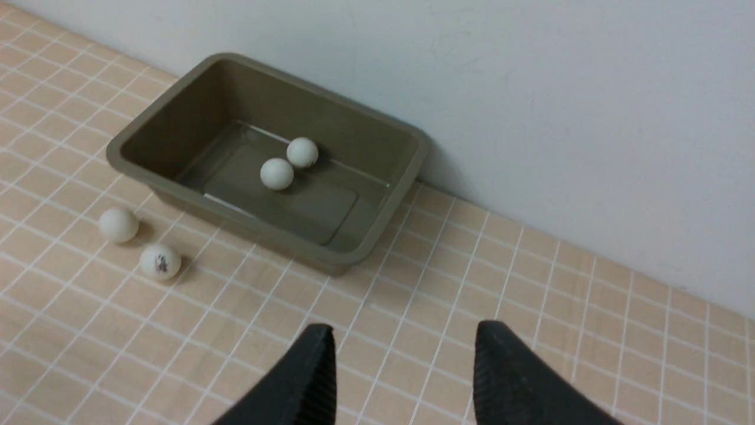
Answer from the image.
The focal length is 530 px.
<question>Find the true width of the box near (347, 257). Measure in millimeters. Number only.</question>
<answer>304</answer>
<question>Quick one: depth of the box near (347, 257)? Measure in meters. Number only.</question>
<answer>0.523</answer>
